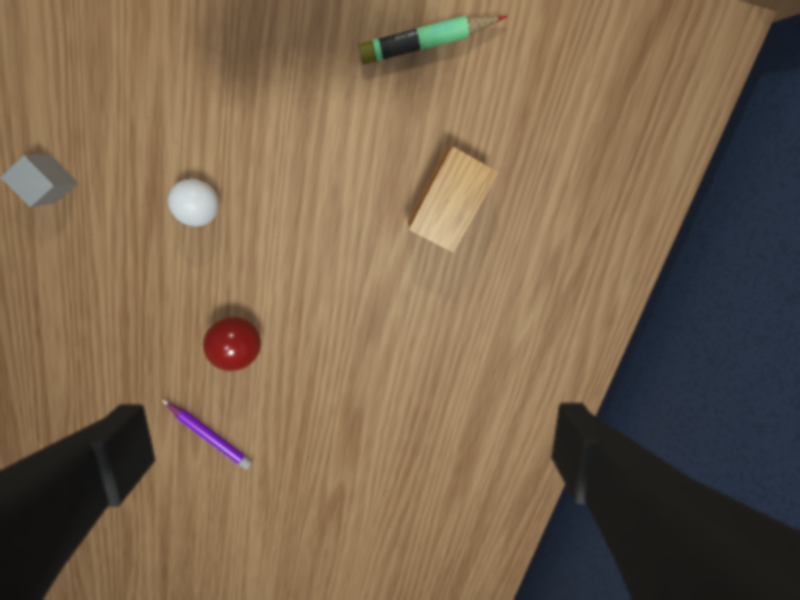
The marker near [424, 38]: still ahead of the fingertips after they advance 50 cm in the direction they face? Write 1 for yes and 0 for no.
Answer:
0
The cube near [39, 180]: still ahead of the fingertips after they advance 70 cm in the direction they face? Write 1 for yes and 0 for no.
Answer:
0
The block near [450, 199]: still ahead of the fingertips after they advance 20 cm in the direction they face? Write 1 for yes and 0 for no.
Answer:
1
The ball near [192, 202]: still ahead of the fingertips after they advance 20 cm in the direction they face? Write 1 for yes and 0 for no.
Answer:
1
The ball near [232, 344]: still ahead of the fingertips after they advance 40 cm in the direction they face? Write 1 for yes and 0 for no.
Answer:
0
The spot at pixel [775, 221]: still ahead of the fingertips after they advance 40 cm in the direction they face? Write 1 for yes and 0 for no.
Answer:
0
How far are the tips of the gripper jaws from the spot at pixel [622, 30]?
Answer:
approximately 43 cm
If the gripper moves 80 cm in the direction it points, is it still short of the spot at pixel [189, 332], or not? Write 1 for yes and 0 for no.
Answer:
0
